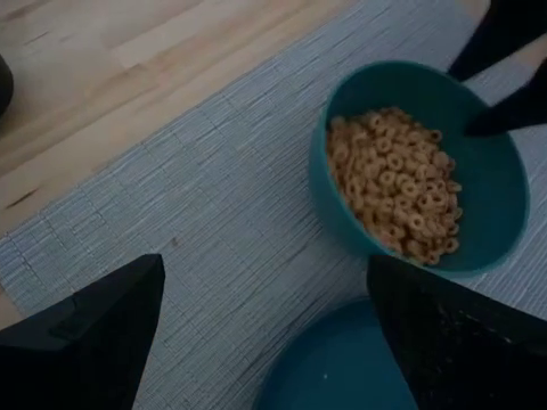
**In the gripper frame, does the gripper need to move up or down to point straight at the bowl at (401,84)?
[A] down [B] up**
[B]

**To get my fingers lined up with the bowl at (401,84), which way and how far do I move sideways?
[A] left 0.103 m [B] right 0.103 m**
[B]

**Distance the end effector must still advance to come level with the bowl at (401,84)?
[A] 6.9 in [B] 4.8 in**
[A]

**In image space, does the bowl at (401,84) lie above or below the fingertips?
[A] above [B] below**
[A]

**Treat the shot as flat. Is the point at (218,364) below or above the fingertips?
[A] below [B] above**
[A]

